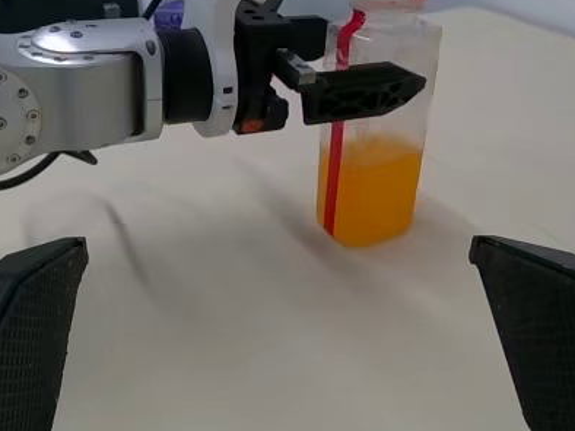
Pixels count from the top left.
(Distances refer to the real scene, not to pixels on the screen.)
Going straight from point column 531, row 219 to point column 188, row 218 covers 23 centimetres.
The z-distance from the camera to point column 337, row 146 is 34 centimetres.
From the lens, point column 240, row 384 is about 27 centimetres away.
